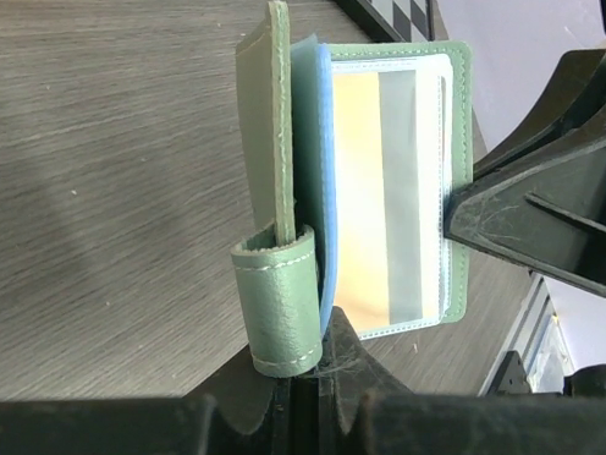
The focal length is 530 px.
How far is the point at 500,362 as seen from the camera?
0.576 m

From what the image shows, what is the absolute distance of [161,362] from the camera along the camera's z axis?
25.6 cm

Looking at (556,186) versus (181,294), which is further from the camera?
(181,294)

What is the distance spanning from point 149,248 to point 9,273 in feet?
0.223

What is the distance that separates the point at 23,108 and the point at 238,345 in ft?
0.522

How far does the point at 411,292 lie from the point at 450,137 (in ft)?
0.181

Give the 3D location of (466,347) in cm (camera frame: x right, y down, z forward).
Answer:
(16.3, 12.1, 52.1)

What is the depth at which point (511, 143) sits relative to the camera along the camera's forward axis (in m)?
0.214

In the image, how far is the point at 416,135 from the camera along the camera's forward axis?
0.175 m

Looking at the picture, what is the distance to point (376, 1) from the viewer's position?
0.493m

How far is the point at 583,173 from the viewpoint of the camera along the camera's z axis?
0.200 m

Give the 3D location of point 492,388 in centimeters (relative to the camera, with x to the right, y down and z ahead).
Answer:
(19.7, 16.7, 53.6)

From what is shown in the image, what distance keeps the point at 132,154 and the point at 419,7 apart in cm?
41.9

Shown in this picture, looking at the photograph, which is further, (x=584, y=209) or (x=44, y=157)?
(x=44, y=157)

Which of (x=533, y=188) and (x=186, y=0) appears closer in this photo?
(x=533, y=188)

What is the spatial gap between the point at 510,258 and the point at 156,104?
0.661 feet

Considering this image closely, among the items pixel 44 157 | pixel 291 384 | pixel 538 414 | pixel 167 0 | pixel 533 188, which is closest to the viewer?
pixel 538 414

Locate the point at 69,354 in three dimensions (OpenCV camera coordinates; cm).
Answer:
(-9.9, 5.4, 22.4)

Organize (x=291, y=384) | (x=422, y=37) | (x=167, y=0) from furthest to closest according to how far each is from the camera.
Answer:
1. (x=422, y=37)
2. (x=167, y=0)
3. (x=291, y=384)

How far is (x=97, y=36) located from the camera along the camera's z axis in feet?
0.899

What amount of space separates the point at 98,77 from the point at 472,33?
0.564m

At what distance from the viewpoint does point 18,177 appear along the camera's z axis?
225 millimetres

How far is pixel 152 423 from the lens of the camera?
0.034 m
